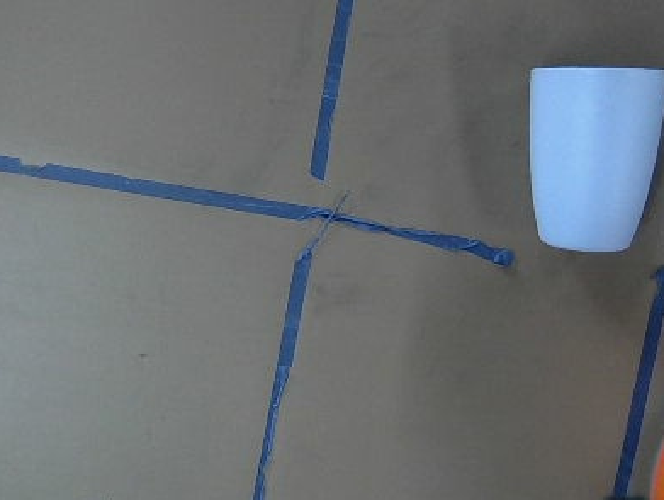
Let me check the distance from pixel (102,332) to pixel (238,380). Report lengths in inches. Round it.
4 inches
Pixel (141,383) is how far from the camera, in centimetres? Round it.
52 centimetres
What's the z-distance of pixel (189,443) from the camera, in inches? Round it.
21 inches
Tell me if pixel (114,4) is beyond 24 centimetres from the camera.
Yes
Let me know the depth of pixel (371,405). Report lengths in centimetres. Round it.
53 centimetres
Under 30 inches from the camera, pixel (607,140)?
Yes
